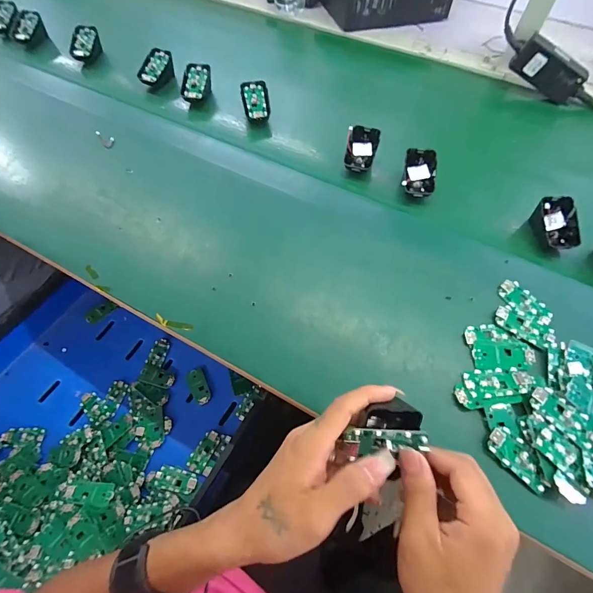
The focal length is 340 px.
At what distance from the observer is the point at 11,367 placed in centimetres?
60.7

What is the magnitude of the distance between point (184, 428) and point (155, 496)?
0.102m

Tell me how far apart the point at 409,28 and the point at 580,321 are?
2.233ft

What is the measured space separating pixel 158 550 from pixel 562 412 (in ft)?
1.266

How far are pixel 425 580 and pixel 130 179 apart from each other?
57.5 centimetres

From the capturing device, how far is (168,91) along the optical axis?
0.648 metres

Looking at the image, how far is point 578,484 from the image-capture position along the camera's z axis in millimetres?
310

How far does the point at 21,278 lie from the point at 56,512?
374 millimetres

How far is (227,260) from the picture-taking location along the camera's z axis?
0.449 meters

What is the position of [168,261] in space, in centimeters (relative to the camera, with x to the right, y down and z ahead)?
(-17.2, -4.5, 46.0)

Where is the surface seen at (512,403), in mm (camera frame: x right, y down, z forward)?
(224, 112, 355)

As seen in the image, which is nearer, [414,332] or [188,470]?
[414,332]

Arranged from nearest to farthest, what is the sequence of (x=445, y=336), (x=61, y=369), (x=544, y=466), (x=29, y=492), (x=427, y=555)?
(x=427, y=555)
(x=544, y=466)
(x=445, y=336)
(x=29, y=492)
(x=61, y=369)

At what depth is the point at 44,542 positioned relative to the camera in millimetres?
457

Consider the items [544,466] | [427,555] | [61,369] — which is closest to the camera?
[427,555]

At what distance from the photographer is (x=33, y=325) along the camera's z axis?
0.617 metres

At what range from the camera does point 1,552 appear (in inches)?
17.89

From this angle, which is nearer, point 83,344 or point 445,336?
point 445,336

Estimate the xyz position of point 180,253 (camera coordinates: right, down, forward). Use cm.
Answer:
(-15.5, -5.6, 46.2)

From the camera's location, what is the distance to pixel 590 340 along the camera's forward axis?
16.67 inches

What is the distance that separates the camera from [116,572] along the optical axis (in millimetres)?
257

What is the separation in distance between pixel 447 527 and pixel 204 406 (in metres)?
0.437
